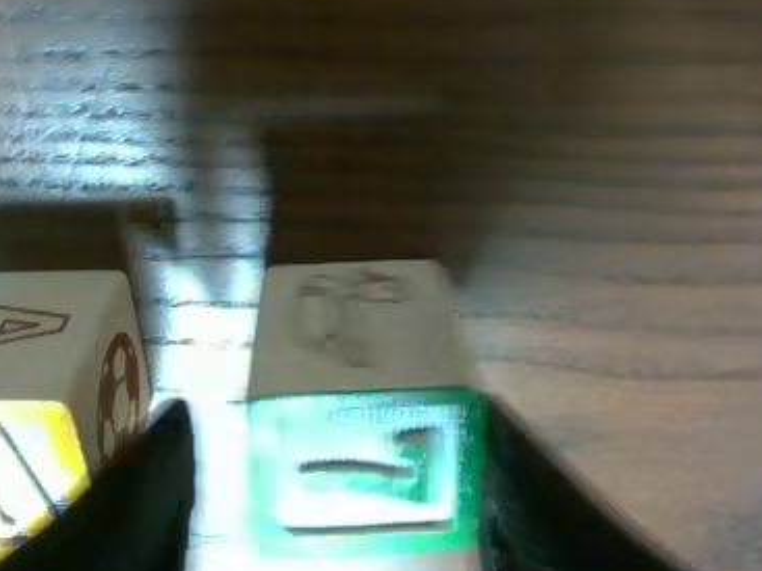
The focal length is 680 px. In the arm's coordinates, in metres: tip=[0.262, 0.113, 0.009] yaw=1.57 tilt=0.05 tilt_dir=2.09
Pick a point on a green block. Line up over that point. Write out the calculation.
Green block: pixel (364, 468)
Going straight down, the gripper lands at: (318, 453)
Gap right in the picture ≈ 0.005 m
Gap up in the picture ≈ 0.006 m, ignoring height (the point only appears below the landing spot because of the viewpoint)
Picture right, in the arm's axes = (cos(yaw), sin(yaw)) = (cos(1.57), sin(1.57)) = (0.001, 1.000)
Picture up, in the arm's axes = (-sin(yaw), cos(yaw)) = (-1.000, 0.001)
Move = gap right × picture right + gap up × picture up = 0.005 × (0.001, 1.000) + 0.006 × (-1.000, 0.001) = (-0.006, 0.005) m
Target = tip + move = (0.262, 0.113) + (-0.006, 0.005) = (0.256, 0.118) m
Length of the move = √((-0.006)² + 0.005²) = 0.008 m
Lined up before moving (within 0.02 m)? 0.008 < 0.02, so yes
